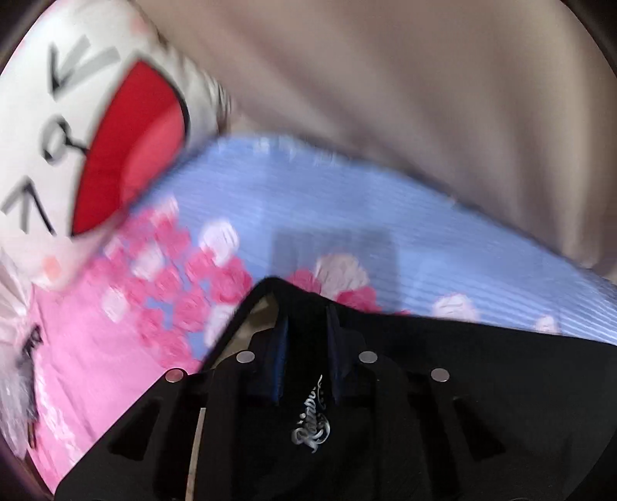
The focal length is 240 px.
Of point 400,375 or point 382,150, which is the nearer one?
point 400,375

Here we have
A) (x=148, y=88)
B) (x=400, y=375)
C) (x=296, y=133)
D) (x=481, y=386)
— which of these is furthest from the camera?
(x=296, y=133)

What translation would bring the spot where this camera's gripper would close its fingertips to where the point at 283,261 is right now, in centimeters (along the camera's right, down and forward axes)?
(-1.6, -2.7, 3.3)

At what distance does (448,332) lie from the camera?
121 mm

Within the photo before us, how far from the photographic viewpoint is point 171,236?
18.7 cm

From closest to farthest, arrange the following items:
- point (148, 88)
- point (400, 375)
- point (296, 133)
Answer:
point (400, 375)
point (148, 88)
point (296, 133)

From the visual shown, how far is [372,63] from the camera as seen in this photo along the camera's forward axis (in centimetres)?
10.0

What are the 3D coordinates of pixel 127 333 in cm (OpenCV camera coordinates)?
(-14.5, 6.7, 14.3)

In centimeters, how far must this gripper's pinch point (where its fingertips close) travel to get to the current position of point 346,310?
2.4

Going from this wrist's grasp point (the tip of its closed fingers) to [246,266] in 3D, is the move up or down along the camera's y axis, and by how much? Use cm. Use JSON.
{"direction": "up", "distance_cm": 2.3}

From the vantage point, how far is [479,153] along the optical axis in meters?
0.114

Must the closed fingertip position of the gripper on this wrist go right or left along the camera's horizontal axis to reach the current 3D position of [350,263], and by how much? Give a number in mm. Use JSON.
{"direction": "right", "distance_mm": 30}

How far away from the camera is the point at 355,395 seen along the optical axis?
0.064 m

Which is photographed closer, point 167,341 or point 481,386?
point 481,386

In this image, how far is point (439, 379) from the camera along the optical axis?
6.2 cm

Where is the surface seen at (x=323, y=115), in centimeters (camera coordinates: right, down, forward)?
(1.3, -10.7, 16.7)

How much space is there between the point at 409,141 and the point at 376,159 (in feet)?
0.159

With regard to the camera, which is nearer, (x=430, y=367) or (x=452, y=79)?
(x=452, y=79)

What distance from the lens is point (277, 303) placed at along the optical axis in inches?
5.61

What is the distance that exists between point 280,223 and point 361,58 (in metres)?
0.130

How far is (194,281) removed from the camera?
162mm

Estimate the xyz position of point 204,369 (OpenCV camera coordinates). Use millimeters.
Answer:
(-65, 76, 128)

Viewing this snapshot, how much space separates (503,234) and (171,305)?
275mm

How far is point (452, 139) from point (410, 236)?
76mm

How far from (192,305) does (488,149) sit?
0.736ft

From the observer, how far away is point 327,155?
0.210 m

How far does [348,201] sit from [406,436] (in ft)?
0.539
